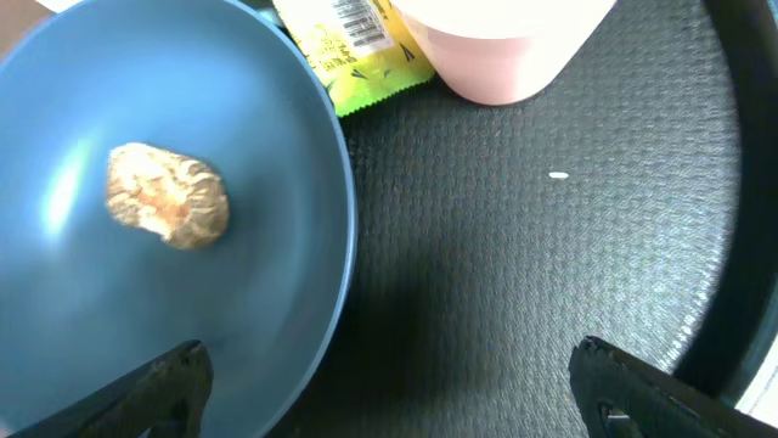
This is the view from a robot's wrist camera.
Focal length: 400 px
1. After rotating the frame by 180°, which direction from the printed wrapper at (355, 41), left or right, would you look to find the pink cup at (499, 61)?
Left.
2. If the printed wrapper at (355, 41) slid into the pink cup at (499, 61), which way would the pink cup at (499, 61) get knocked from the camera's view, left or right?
Right.
